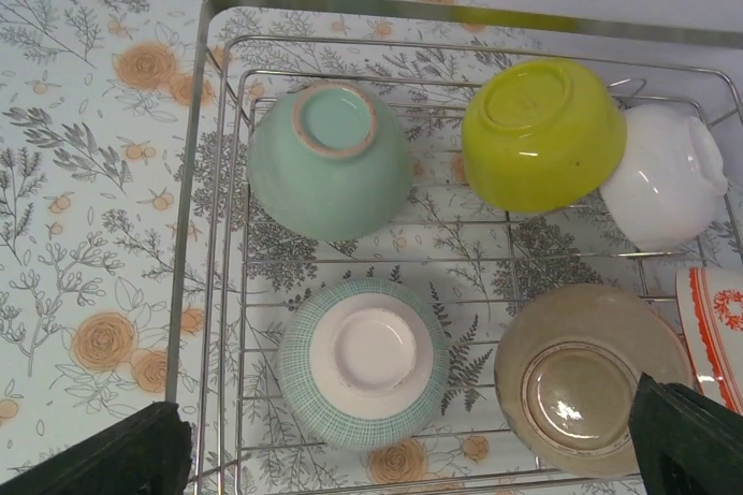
Panning which way, right or left, would bring the white bowl at (664,188) through the centre of the view before it exits?

Right.

Which side edge of the image is the white bowl at (664,188) close to, right or left?

Right.

